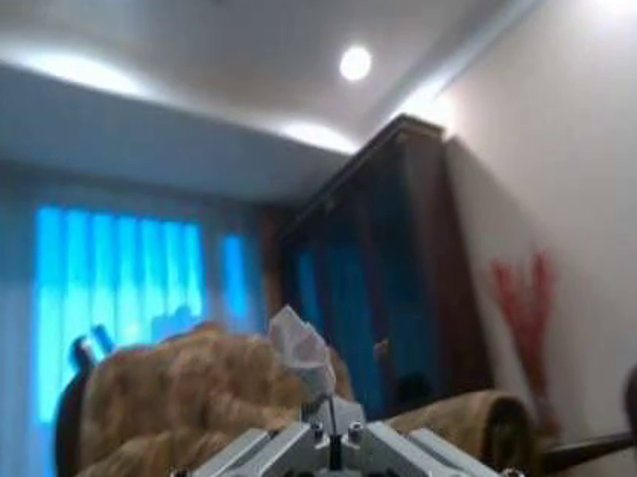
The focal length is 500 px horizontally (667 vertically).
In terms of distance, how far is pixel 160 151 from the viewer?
338.1 centimetres

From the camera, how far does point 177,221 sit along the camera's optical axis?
384.9 centimetres

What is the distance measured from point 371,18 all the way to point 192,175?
5.138 feet

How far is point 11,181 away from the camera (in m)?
3.205

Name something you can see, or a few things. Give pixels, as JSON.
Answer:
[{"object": "white scrap", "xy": [303, 342]}]

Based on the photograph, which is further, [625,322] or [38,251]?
[38,251]

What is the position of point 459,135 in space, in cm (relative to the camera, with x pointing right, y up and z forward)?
(91.7, 50.0, 324.3)

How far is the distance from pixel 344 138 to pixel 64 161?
199.5 centimetres

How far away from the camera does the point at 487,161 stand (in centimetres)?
305.7

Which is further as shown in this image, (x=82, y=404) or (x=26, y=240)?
(x=26, y=240)

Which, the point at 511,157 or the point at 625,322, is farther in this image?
the point at 511,157

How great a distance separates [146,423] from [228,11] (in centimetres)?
197.4

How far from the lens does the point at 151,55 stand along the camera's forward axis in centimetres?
295.7

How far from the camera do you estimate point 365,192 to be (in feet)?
10.789

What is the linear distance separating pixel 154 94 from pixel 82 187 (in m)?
0.960

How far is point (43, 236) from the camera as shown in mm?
3231

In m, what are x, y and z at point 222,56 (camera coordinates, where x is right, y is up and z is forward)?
(-0.601, 0.852, 3.084)

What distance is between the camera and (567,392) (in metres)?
2.555
